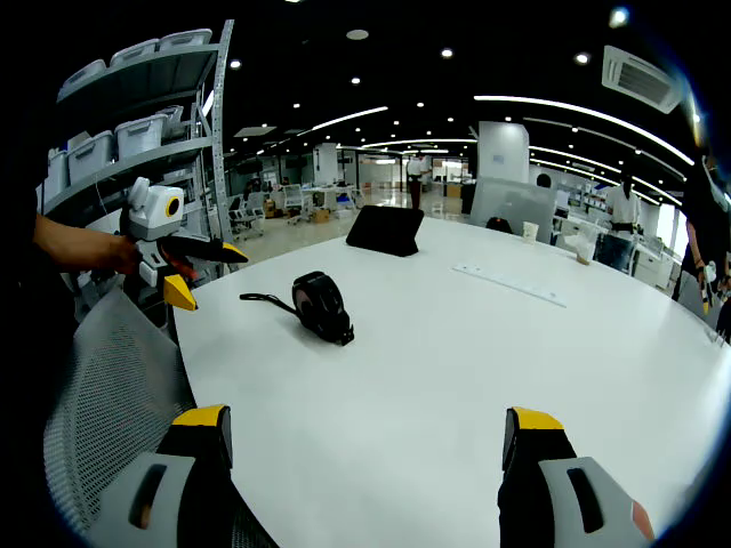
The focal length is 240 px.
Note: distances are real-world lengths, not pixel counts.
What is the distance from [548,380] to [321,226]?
154.33 inches

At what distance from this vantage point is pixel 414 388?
253mm

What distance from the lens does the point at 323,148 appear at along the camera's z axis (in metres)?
4.765

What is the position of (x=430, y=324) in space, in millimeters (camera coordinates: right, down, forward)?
(96, 53, 361)

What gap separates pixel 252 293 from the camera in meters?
0.456

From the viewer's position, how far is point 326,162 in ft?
15.944

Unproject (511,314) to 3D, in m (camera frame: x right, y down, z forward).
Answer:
(0.256, 0.043, 0.376)

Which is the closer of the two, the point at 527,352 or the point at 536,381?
the point at 536,381

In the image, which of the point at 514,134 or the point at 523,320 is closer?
the point at 523,320

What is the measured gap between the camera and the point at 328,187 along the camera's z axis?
4462mm

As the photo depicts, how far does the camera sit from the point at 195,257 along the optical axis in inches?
10.87

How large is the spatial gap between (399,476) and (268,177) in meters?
5.853

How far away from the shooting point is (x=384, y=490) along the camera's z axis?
15.0 centimetres

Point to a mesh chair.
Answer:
[102,400]

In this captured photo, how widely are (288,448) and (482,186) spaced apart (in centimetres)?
136.1

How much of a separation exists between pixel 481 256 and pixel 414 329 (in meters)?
0.419

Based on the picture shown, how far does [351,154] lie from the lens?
15.756ft

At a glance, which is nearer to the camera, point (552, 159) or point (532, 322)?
point (532, 322)
